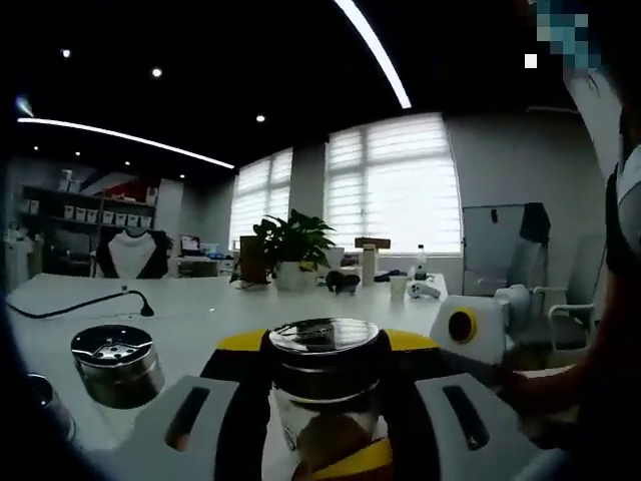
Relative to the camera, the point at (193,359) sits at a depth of 23.3 centimeters.
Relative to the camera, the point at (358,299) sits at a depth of 75.4 centimeters.
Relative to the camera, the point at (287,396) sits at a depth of 7.7 centimeters.
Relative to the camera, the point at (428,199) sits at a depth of 213.8 centimeters.
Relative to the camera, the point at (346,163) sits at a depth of 275.9 centimeters.
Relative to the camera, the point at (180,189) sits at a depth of 426.3 centimeters.
